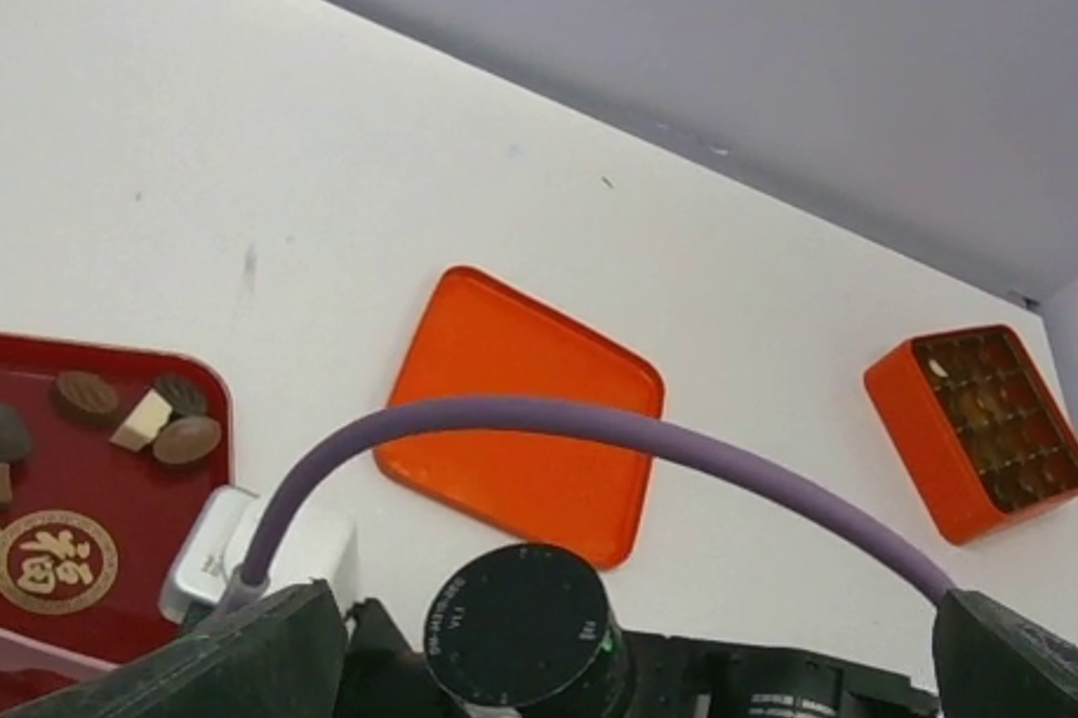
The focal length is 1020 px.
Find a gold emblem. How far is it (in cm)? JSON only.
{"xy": [52, 563], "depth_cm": 50.8}
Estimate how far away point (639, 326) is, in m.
0.812
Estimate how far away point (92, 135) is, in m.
0.624
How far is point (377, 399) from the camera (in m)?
0.653
